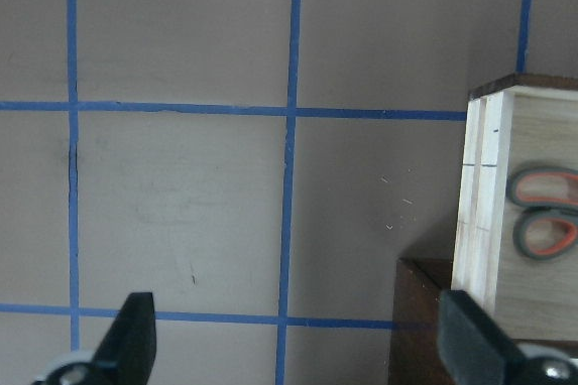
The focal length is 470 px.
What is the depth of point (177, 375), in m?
0.544
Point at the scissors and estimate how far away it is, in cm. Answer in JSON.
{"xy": [545, 232], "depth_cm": 38.9}
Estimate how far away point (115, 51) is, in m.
0.506
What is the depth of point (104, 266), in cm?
53.2
